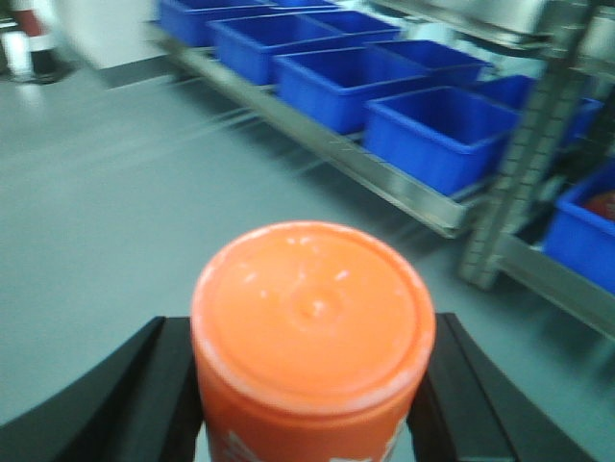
is the orange cylinder at (312, 308) closer than 5 centimeters to the camera No.
Is the surface at (122, 55) set back farther from the camera than the surface at (134, 298)? Yes.
Where along the depth axis is the surface at (446, 330), counting from the camera? Approximately 12 centimeters.
the surface at (333, 196) further than 81 centimeters from cam Yes.
Find the distance between the surface at (368, 397) and the camera. Approximately 9 centimeters.
dist the surface at (446, 330) to the orange cylinder at (312, 308)? It's about 4 centimeters.
Where along the depth axis is the surface at (278, 53), counting from the camera? Roughly 183 centimeters from the viewpoint.
